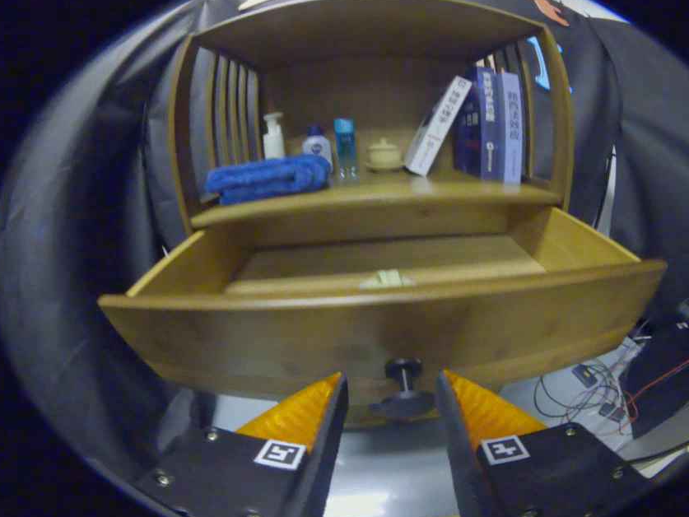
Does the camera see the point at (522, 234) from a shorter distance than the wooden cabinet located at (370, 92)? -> yes
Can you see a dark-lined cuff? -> no
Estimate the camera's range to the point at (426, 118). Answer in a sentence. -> Along the camera's viewing axis, the point at (426, 118) is 499 millimeters out.
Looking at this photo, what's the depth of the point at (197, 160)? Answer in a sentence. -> From the viewpoint of this photo, the point at (197, 160) is 635 millimeters away.
